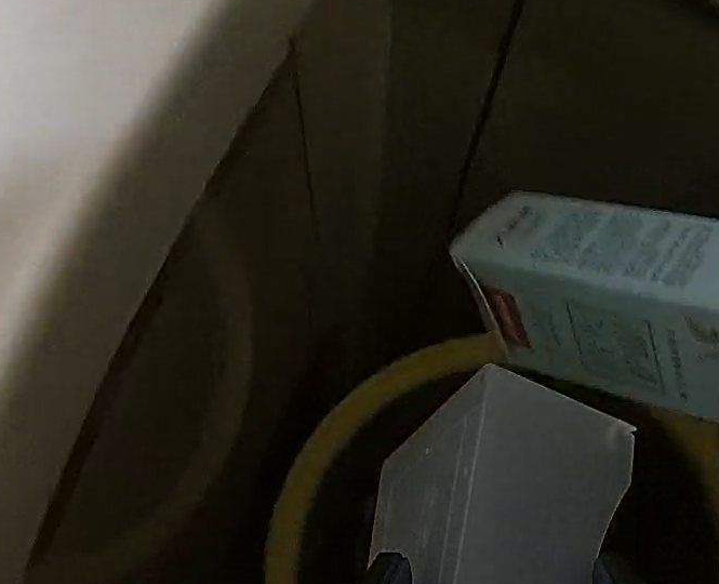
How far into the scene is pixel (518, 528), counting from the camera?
15.1 centimeters
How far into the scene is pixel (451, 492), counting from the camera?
15.9 centimeters
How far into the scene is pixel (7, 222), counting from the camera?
12.7 centimeters
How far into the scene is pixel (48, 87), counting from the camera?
13.4 centimeters
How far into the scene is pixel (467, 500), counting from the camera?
15.4 centimeters
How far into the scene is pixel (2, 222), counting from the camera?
12.7 centimeters
